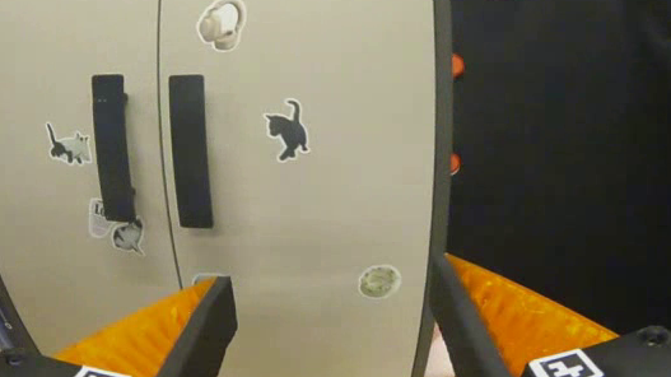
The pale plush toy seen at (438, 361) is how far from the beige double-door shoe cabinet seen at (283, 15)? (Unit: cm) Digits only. 68.3
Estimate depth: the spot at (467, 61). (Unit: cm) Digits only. 77.2
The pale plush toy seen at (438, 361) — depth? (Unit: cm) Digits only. 67.4
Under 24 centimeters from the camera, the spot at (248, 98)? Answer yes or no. no
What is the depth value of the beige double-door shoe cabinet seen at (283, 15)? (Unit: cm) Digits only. 32.5
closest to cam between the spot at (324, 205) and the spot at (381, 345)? spot at (324, 205)
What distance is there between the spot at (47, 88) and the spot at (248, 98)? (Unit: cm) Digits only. 21.9
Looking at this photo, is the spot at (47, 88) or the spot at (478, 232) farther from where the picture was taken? spot at (478, 232)
